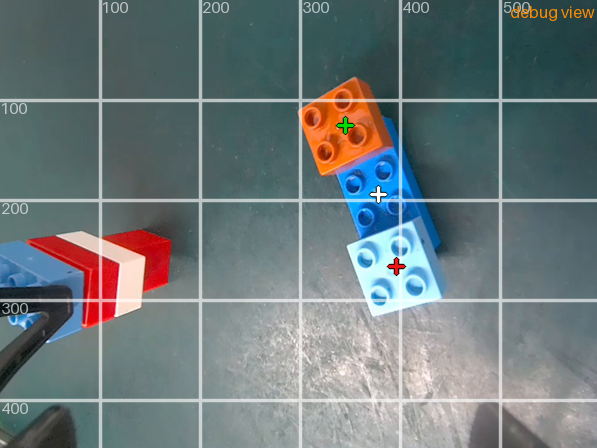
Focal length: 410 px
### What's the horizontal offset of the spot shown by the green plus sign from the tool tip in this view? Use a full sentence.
Relative to the jaws, the side-to-side position of the spot shown by the green plus sign is 38 mm to the right.

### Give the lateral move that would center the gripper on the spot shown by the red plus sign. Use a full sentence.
I need to move sideways to line up with the spot shown by the red plus sign, and the move is 59 mm to the right.

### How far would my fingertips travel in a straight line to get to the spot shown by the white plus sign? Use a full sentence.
The distance separating the spot shown by the white plus sign from the fingertips is 130 mm.

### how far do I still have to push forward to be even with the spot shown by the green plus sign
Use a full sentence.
The forward offset of the spot shown by the green plus sign from the gripper's fingertips along the approach axis is 117 mm.

